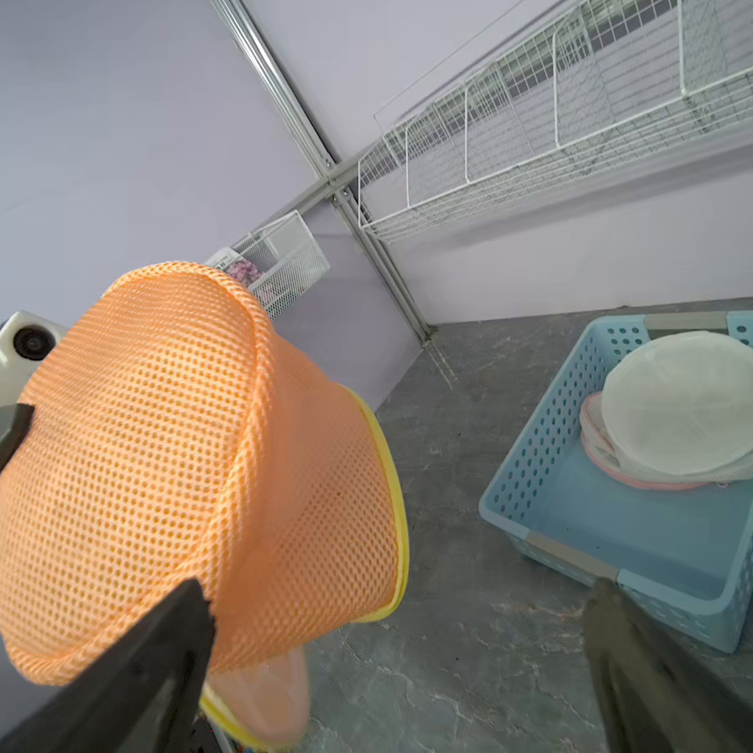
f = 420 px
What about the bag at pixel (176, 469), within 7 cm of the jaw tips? No.
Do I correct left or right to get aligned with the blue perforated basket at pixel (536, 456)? Right.
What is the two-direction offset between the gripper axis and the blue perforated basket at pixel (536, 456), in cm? Right 16.1 cm, down 21.2 cm.
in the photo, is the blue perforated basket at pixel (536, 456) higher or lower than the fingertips Higher.
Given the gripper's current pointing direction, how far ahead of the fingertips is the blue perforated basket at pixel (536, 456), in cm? 32.6 cm.
